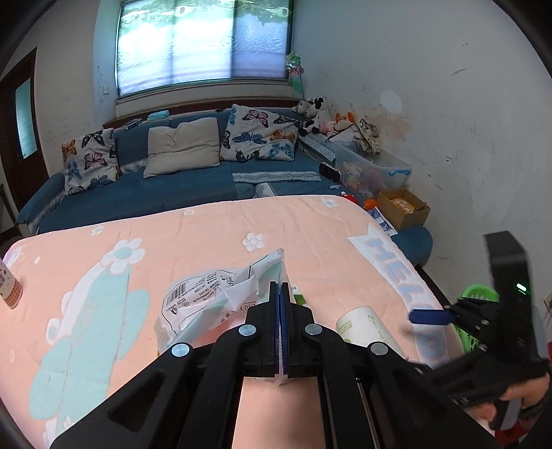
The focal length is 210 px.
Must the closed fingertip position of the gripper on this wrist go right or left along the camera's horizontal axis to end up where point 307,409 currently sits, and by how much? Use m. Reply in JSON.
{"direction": "right", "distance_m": 0.035}

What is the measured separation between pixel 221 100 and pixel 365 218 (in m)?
1.861

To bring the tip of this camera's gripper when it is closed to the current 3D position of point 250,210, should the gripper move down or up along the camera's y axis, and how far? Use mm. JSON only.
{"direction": "up", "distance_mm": 88}

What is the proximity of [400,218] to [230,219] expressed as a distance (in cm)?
83.9

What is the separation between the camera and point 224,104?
1.654 m

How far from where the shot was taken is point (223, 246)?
1.199ft

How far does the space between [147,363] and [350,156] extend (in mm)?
1232

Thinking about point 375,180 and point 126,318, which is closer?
point 126,318

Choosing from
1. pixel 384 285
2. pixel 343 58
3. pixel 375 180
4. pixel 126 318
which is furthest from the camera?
pixel 343 58

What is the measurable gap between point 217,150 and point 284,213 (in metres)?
1.299

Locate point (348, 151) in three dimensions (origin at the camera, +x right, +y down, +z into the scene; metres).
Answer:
(0.410, -0.469, 1.077)

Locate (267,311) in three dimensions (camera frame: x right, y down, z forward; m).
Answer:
(-0.004, 0.034, 0.091)

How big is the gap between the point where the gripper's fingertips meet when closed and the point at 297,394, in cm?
15.6

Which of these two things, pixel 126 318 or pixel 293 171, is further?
pixel 293 171

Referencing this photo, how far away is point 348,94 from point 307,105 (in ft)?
1.313

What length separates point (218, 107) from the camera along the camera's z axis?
164.5 cm

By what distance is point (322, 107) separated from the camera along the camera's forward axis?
1.491 metres

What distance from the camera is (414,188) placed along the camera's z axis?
101.8 centimetres

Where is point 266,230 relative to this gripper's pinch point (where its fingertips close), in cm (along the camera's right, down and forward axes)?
(-1.7, -4.3, 27.5)

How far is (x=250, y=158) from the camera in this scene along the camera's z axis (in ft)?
4.928

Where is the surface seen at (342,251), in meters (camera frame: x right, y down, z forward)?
(0.121, 0.029, 0.373)

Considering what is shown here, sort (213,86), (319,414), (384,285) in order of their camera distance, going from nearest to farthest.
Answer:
(319,414)
(384,285)
(213,86)

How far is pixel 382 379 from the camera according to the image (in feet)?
0.159

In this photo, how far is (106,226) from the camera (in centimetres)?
38.9

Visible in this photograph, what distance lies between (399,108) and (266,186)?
95.3 centimetres

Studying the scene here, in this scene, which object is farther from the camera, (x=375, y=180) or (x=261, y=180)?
(x=261, y=180)

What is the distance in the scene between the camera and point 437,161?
816mm
